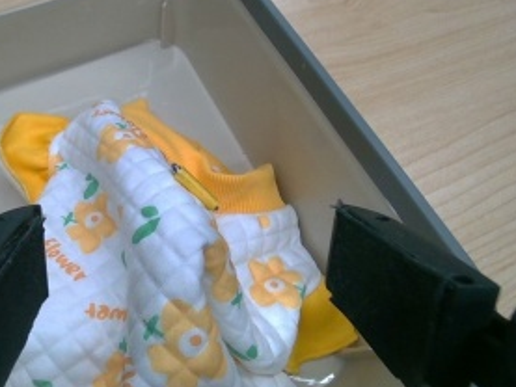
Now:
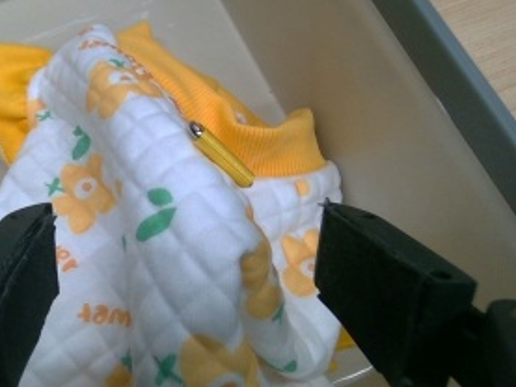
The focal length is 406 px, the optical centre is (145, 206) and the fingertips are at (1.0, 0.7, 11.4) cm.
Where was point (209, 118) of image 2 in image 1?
[191, 167]
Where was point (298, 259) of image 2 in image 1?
[263, 278]
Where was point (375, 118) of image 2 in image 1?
[316, 168]
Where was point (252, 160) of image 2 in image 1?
[224, 199]
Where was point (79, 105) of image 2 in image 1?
[91, 156]
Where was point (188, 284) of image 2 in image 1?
[167, 265]
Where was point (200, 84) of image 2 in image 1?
[185, 144]
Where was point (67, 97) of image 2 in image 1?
[82, 151]
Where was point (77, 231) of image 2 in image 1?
[86, 251]
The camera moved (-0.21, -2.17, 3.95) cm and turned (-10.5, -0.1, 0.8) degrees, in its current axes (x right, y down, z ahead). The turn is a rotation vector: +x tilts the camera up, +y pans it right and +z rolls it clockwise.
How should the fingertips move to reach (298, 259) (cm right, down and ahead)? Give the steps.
In image 1: (263, 278)
Lens distortion: small
With the camera's turn undone = (263, 278) rotated by (10.5, 0.1, -0.8) degrees = (262, 201)
Parallax in y = 201 − 259 = -58 px
Pixels from centre = 201 − 206 = -5 px
Depth = (focal length × move down − pixels from centre × move ahead) / parallax = (406 × (-2.17) − (-5) × 3.95) / (-58) = (-881.02 − (-19.75)) / (-58) = -861.27 / (-58) = 14.8 cm
Right of the camera = (x − centre x) × depth / focal length = (298 − 145) × 14.8 / 406 = 5.6 cm
Down from the camera = (y − centre y) × depth / focal length = (259 − 206) × 14.8 / 406 = 1.9 cm
From the fingertips = (right, down, depth) − fingertips = (5.6, 1.9, 14.8) − (1.0, 0.7, 11.4) = (4.6, 1.2, 3.4) cm
Between the fingers? no
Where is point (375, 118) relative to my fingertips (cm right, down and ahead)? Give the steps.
In image 1: (316, 168)
Lens distortion: small
With the camera's turn undone = (316, 168) rotated by (10.5, 0.1, -0.8) degrees = (322, 88)
Parallax in x = 322 − 375 = -53 px
Pixels from centre = 322 − 145 = 177 px
Depth = (focal length × move right − pixels from centre × move ahead) / parallax = (406 × (-0.21) − 177 × 3.95) / (-53) = (-85.26 − 699.15) / (-53) = -784.41 / (-53) = 14.8 cm
Right of the camera = (x − centre x) × depth / focal length = (375 − 145) × 14.8 / 406 = 8.4 cm
Down from the camera = (y − centre y) × depth / focal length = (118 − 206) × 14.8 / 406 = -3.2 cm
From the fingertips = (right, down, depth) − fingertips = (8.4, -3.2, 14.8) − (1.0, 0.7, 11.4) = (7.4, -3.9, 3.4) cm
Between the fingers? no
